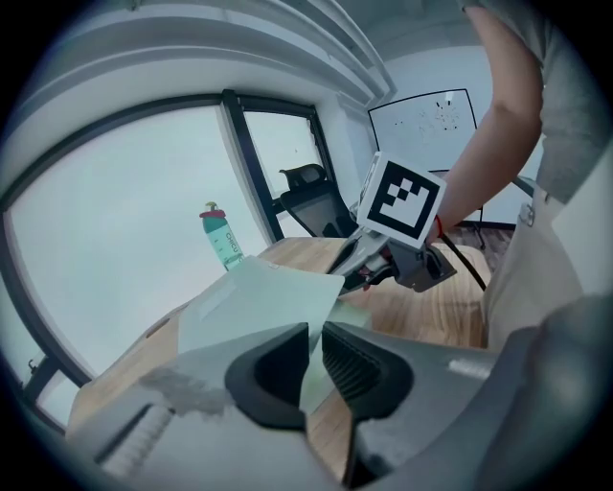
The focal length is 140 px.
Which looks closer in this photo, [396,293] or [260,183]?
[396,293]

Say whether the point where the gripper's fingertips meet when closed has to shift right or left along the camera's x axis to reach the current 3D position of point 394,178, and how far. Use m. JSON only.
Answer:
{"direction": "right", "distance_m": 0.060}

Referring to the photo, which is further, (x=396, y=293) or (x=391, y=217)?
(x=396, y=293)

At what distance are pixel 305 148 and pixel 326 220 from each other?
821 millimetres

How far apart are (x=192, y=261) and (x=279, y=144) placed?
1.020 meters

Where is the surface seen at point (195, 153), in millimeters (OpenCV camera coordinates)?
(-661, -552, 612)

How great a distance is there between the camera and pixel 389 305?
0.737 ft

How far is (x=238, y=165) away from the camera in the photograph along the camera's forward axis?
791 mm

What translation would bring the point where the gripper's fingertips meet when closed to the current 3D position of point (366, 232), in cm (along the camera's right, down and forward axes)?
(5.6, -7.2, 4.7)

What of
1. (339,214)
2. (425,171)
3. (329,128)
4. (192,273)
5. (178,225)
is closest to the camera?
(425,171)

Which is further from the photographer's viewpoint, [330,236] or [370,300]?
[330,236]

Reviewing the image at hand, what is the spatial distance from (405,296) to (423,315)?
0.048 m

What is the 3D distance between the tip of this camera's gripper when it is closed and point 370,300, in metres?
0.177

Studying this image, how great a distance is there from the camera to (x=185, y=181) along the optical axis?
0.603 meters

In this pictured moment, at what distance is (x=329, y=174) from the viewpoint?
1402mm

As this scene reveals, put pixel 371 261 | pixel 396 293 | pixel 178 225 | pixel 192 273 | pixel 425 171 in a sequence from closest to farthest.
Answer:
1. pixel 425 171
2. pixel 371 261
3. pixel 396 293
4. pixel 178 225
5. pixel 192 273

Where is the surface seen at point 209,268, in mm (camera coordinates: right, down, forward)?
(-598, 111, 749)

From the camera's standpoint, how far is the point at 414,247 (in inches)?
4.54

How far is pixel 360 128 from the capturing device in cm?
133.7

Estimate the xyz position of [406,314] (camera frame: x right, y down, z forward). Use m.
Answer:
(0.156, 0.105, 0.197)

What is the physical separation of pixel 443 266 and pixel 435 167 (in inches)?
72.56

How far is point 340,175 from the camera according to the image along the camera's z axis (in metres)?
1.376

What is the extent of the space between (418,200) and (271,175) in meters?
1.057

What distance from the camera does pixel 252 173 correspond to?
2.646 ft

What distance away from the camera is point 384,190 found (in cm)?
10.6

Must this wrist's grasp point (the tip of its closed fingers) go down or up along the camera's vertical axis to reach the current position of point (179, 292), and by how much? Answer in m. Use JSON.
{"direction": "down", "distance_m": 0.186}

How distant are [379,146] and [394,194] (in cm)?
198.1
